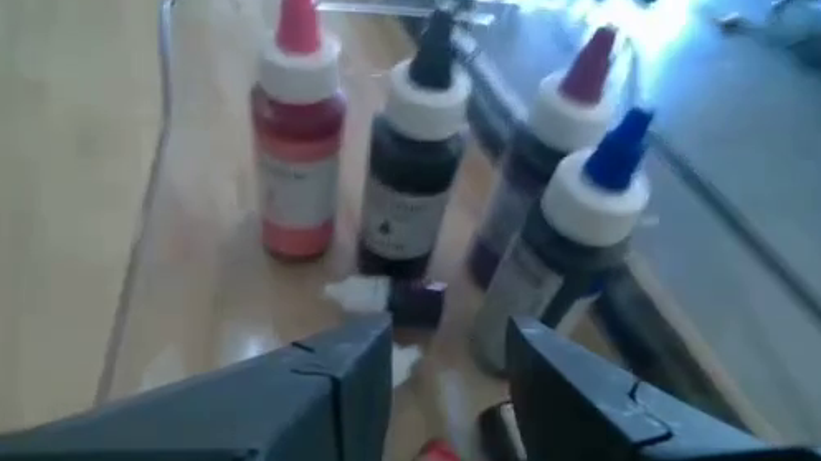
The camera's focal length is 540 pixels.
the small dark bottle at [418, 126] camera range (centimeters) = 17
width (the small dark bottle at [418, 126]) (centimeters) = 3
